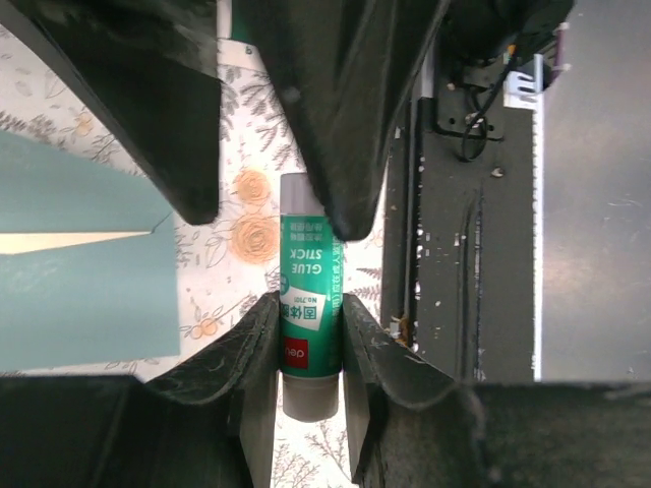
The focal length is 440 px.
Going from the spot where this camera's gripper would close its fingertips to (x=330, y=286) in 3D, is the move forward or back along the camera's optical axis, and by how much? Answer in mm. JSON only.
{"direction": "back", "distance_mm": 22}

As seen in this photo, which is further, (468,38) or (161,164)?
(468,38)

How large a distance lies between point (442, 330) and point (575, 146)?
23.3 centimetres

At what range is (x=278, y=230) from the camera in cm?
35.5

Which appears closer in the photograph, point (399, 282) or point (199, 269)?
point (199, 269)

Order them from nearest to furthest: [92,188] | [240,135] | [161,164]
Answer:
1. [161,164]
2. [92,188]
3. [240,135]

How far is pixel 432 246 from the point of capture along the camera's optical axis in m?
0.388

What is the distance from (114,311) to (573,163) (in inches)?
17.25

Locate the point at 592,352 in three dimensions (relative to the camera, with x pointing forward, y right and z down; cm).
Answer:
(42.1, 25.7, 10.4)

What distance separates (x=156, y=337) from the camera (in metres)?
0.323

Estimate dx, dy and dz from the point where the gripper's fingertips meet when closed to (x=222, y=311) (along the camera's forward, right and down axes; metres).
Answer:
(0.189, -0.075, 0.032)

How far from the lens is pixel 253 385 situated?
81mm

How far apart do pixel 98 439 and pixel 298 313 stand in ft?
0.313

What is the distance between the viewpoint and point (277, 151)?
0.361m

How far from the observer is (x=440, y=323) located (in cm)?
38.4

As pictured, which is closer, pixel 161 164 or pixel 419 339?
pixel 161 164

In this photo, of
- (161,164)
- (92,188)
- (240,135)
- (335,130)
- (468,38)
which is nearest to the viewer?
(335,130)

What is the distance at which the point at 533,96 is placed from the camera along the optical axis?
43.1 centimetres

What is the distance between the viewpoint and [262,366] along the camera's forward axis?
93 millimetres

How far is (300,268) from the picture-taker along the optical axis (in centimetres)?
12.5

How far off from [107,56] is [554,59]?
1.477 ft

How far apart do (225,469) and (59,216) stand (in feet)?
1.032

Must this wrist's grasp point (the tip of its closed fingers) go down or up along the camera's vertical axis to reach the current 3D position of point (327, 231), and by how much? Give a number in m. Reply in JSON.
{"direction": "up", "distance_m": 0.024}

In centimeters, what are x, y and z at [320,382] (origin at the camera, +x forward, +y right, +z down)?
(12.9, -0.1, 4.1)

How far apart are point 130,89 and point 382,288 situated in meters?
0.283

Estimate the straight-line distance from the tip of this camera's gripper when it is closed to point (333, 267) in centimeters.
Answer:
2.6

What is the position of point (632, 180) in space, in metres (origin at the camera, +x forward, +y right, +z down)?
(0.454, 0.317, -0.066)
